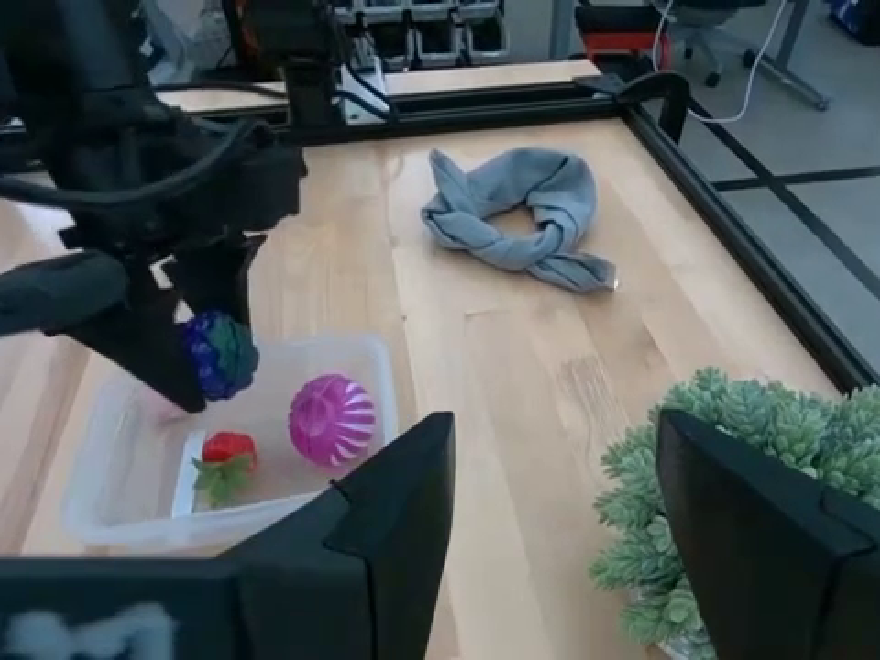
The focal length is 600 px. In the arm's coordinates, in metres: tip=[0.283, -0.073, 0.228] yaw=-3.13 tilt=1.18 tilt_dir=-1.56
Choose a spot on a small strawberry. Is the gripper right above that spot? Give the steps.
Small strawberry: at (228, 457)
Spot straight below the gripper: below the image
Error right in the image ≈ -0.168 m
Error up in the image ≈ 0.135 m
Image right, in the arm's axes = (cos(yaw), sin(yaw)) = (cos(-3.13), sin(-3.13)) = (-1.000, -0.012)
Image up, in the arm's axes = (-sin(yaw), cos(yaw)) = (0.012, -1.000)
Move = error right × image right + error up × image up = -0.168 × (-1.000, -0.012) + 0.135 × (0.012, -1.000) = (0.170, -0.133) m
New position = tip + move = (0.283, -0.073) + (0.170, -0.133) = (0.453, -0.206) m
Distance to move = √(0.170² + (-0.133)²) = 0.216 m
Lined up (within 0.02 m)? 0.216 ≥ 0.02, so no
